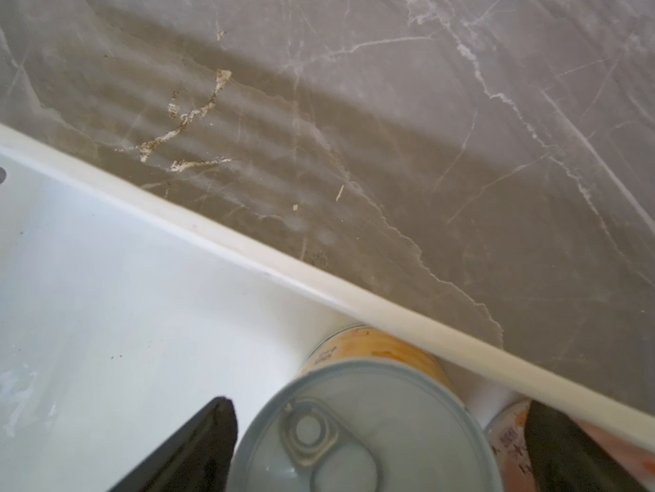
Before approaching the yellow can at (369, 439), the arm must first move 2 mm left and 2 mm down.
